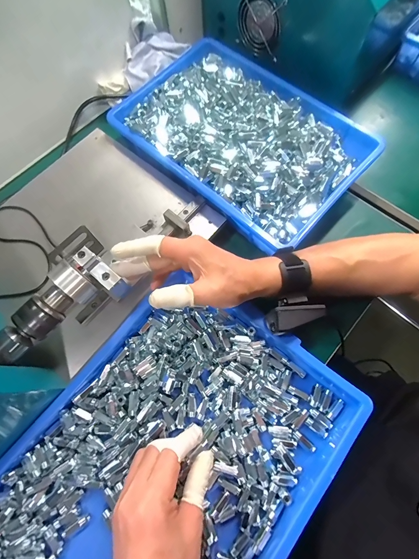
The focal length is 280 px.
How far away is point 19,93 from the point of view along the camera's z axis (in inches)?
17.21

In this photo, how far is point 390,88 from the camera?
20.36 inches

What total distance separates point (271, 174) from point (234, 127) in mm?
96

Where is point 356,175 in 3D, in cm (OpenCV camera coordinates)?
(20.0, -14.1, 37.9)

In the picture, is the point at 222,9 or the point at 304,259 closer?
the point at 304,259

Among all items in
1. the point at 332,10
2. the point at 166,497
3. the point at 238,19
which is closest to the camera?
the point at 166,497

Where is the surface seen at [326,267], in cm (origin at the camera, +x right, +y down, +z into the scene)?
(13.5, -1.3, 32.4)

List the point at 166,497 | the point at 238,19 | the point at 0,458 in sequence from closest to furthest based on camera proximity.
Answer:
the point at 166,497
the point at 0,458
the point at 238,19

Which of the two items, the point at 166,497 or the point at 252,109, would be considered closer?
the point at 166,497

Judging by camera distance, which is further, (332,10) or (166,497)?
(332,10)

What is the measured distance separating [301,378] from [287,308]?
0.341 ft

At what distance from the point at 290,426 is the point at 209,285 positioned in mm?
205

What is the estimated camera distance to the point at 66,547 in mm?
313

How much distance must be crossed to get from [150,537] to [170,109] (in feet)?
1.663

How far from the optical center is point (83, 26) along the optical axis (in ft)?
1.441

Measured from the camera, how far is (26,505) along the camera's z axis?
315 mm

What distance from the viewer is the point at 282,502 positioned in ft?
1.011

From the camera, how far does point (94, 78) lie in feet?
1.597

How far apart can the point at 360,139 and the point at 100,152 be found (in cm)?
40.9

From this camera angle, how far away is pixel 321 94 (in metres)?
0.542

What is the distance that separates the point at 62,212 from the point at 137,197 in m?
0.118

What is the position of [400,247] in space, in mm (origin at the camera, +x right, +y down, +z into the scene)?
(221, -37, 323)

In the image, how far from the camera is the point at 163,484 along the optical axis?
239 mm
